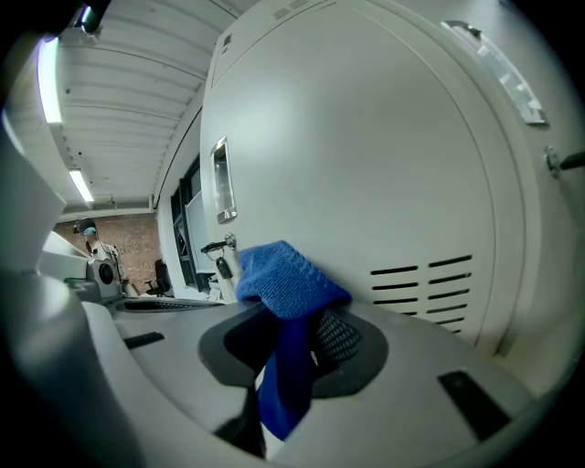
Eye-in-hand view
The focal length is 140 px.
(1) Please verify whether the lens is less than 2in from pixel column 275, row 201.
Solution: no
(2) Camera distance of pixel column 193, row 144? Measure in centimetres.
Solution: Somewhere near 158.8cm.
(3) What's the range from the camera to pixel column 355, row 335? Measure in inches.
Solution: Looks like 2.0in.
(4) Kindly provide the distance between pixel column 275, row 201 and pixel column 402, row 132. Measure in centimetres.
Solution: Just about 10.4cm.
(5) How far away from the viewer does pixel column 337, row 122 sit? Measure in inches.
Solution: 3.2in or so.
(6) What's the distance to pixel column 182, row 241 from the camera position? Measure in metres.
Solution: Estimated at 2.741m.
